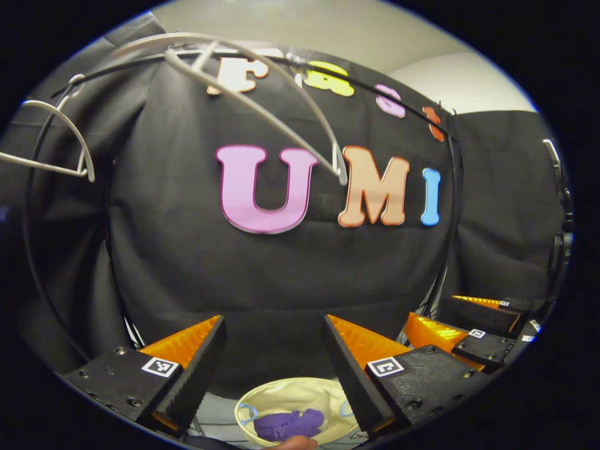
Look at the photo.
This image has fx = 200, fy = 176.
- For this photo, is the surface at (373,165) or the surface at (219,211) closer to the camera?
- the surface at (219,211)
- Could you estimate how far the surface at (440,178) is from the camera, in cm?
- about 75.0 centimetres
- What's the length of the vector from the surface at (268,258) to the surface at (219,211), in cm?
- about 21.3 centimetres
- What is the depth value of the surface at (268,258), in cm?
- about 58.2 centimetres
